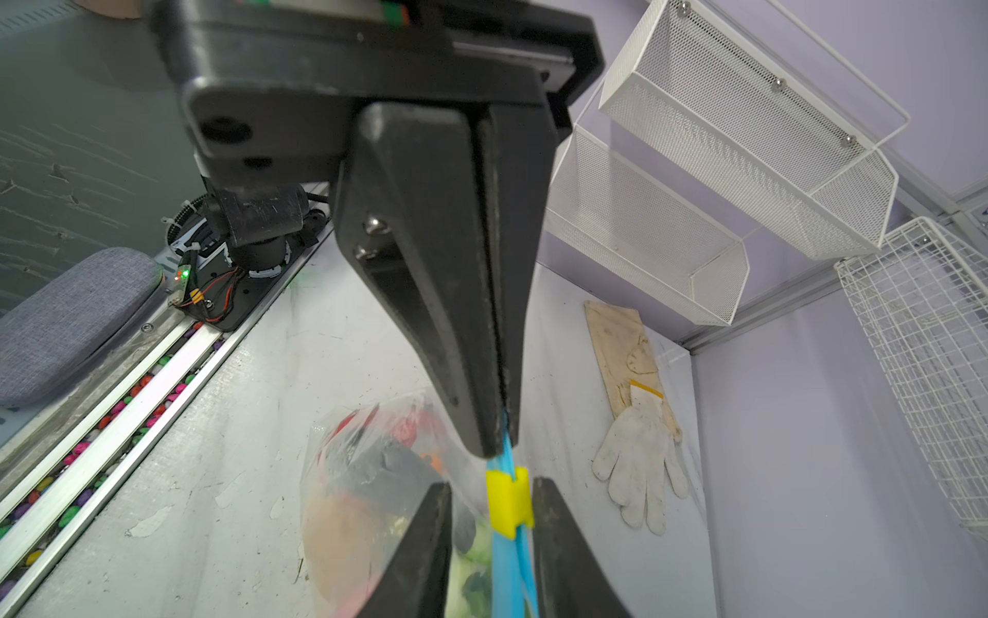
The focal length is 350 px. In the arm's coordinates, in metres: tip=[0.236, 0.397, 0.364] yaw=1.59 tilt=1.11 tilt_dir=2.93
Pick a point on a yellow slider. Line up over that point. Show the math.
Yellow slider: at (508, 500)
Where the gripper would land: (484, 496)
Gap right in the picture ≈ 0.003 m
Gap up in the picture ≈ -0.001 m
Picture right, in the arm's axes = (cos(yaw), sin(yaw)) = (cos(1.59), sin(1.59)) = (-0.019, 1.000)
Picture up, in the arm's axes = (-sin(yaw), cos(yaw)) = (-1.000, -0.019)
Move = gap right * picture right + gap up * picture up = 0.003 * (-0.019, 1.000) + (-0.001) * (-1.000, -0.019) = (0.001, 0.003) m
Target = tip + move = (0.236, 0.397) + (0.001, 0.003) = (0.237, 0.400) m
Length of the move = sqrt(0.001^2 + 0.003^2) = 0.003 m
Already lined up (within 0.02 m)? 0.003 < 0.02, so yes
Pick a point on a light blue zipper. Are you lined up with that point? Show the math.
Light blue zipper: at (505, 572)
Where the gripper would land: (484, 496)
Gap right in the picture ≈ 0.004 m
Gap up in the picture ≈ -0.015 m
Picture right, in the arm's axes = (cos(yaw), sin(yaw)) = (cos(1.59), sin(1.59)) = (-0.019, 1.000)
Picture up, in the arm's axes = (-sin(yaw), cos(yaw)) = (-1.000, -0.019)
Move = gap right * picture right + gap up * picture up = 0.004 * (-0.019, 1.000) + (-0.015) * (-1.000, -0.019) = (0.015, 0.004) m
Target = tip + move = (0.236, 0.397) + (0.015, 0.004) = (0.251, 0.401) m
Length of the move = sqrt(0.015^2 + 0.004^2) = 0.016 m
Lined up (within 0.02 m)? 0.016 < 0.02, so yes
